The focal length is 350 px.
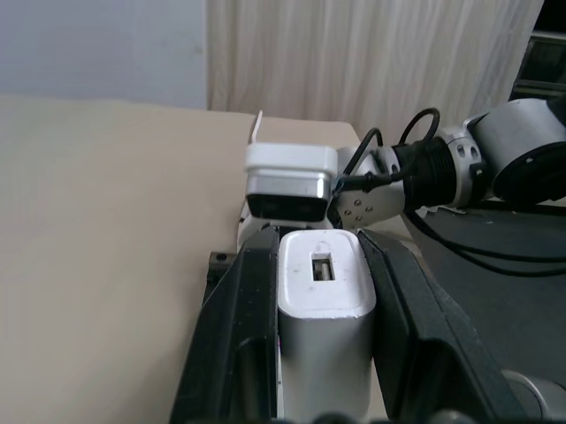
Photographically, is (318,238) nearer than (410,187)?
Yes

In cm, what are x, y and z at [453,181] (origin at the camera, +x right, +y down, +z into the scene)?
(13.2, -2.5, 26.8)

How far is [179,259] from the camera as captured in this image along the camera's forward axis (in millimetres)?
283

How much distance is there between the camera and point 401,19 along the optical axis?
1.423 metres

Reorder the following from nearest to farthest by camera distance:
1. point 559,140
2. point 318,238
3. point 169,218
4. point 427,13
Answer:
point 318,238
point 559,140
point 169,218
point 427,13

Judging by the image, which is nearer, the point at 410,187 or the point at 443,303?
the point at 443,303

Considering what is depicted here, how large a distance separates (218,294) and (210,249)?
0.233m

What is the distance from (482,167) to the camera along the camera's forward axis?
262 millimetres

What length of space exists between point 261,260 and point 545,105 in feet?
0.960

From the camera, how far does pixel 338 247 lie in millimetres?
90

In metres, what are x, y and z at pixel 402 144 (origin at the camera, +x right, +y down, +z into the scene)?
(0.103, -0.059, 0.296)

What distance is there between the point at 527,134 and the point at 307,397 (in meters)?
0.261

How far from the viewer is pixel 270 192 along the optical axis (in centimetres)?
17.3

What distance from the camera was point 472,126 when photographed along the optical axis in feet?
0.925

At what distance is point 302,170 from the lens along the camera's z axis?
172 mm

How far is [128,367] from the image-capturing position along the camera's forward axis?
19.9 centimetres
